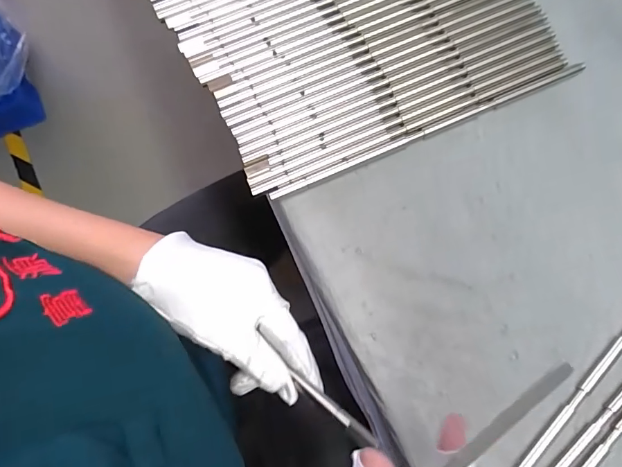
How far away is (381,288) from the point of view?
29.1 cm

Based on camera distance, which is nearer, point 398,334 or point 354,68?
point 398,334

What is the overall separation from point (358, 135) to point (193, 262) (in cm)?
15.0

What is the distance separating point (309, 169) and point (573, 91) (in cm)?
21.0

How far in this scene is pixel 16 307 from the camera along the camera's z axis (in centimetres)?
17.3

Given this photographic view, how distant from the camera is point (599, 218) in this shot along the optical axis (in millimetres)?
299

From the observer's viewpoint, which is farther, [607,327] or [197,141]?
[197,141]

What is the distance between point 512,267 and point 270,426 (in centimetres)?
25.4

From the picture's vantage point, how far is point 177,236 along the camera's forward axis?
0.27m

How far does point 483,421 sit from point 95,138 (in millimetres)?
1164

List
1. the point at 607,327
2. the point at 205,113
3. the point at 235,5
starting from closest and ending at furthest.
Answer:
the point at 607,327 < the point at 235,5 < the point at 205,113

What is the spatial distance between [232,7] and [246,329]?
0.815ft

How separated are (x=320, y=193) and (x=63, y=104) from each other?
3.581 ft

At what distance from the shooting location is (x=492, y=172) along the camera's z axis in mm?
308

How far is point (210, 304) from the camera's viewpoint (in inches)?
9.84

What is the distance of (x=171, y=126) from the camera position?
3.795 feet

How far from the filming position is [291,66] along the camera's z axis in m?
0.32

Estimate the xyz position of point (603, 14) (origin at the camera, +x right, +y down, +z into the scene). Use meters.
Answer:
(0.231, -0.173, 0.331)

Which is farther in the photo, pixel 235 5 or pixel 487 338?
pixel 235 5

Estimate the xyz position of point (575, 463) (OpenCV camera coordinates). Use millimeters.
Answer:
(168, 146, 266)

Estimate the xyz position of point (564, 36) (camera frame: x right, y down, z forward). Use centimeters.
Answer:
(19.6, -15.3, 32.4)

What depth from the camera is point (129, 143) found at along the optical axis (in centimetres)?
114.3

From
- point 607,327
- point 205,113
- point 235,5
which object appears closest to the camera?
point 607,327
